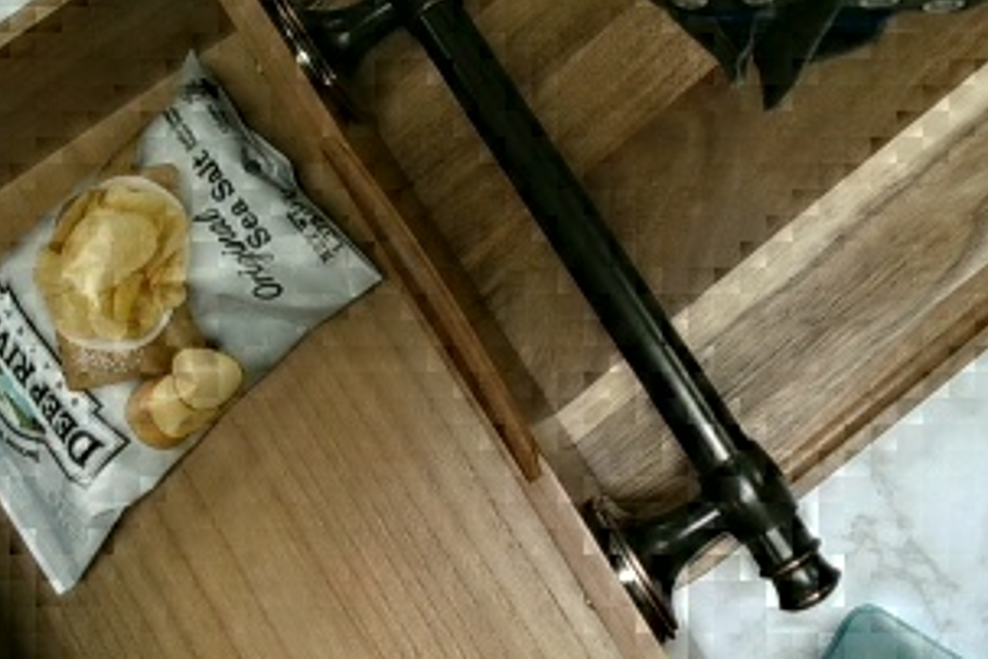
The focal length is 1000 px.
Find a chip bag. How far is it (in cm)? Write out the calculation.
Pixel: (158, 291)
Opposite edges: (33, 229), (216, 415)
Size in pixels = √((216 − 33)² + (415 − 229)²) = 261 px
Physical size ≈ 10.4 cm
Distance from the camera = focal length × physical size / size in pixels = 1000 × 10.4 / 261 = 39.8 cm
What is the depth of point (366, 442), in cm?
41.6
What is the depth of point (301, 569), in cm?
41.3
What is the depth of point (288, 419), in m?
0.420
